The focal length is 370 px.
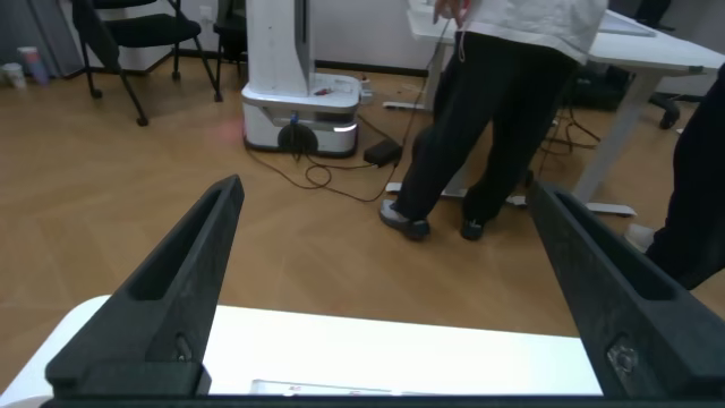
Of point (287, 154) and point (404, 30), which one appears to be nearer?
point (287, 154)

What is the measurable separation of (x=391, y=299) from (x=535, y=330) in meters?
0.474

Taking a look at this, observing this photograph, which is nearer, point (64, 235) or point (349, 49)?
point (64, 235)

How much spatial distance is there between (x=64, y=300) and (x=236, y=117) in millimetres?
1338

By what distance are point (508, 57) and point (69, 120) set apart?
7.310 feet

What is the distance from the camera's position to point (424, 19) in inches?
54.51

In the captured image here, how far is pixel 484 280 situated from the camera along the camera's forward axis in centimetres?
133.1

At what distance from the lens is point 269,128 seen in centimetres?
181.8

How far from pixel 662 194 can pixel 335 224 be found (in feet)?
5.735

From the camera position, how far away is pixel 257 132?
1.833 m

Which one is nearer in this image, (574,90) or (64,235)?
(64,235)

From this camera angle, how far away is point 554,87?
108.9cm

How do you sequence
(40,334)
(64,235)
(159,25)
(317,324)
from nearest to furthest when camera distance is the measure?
(317,324)
(40,334)
(64,235)
(159,25)

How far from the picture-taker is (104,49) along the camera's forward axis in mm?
1658

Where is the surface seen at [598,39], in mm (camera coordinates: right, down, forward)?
(942, -635, 1405)

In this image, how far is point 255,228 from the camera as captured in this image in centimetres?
144.5

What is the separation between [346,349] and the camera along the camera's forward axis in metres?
0.315

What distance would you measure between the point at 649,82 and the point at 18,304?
7.390ft

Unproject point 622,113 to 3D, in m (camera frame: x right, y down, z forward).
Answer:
(1.045, -0.348, 1.420)

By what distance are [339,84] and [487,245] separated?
1114 millimetres

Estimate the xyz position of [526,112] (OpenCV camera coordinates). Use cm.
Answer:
(53.9, -28.5, 115.3)

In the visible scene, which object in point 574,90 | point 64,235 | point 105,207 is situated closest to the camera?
point 64,235

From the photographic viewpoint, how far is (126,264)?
125.4 centimetres
